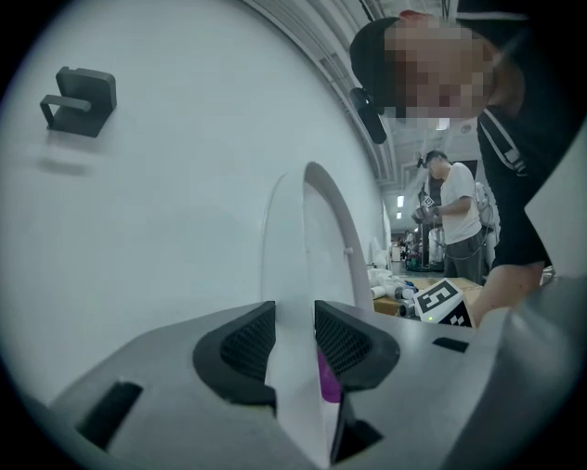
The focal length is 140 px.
Prompt: For this image, determine the depth of the point at column 256, row 240.
Response: About 409 millimetres

Prompt: Given the point at column 253, row 257 and the point at column 349, row 119, return the one closer to the camera.
Response: The point at column 253, row 257

Prompt: Camera-to-point at column 179, row 259 range?
Response: About 249 millimetres

Prompt: How far is the point at column 179, row 259 from the point at column 194, row 139?
Response: About 286 millimetres

Prompt: Checking: how far is the point at column 180, row 134 from my camera right now?
Response: About 235 millimetres

Prompt: Find the distance between the point at column 344, row 141 and the camera.
Response: About 1193 millimetres

Prompt: distance from camera to the point at column 194, row 139?
Response: About 263 millimetres

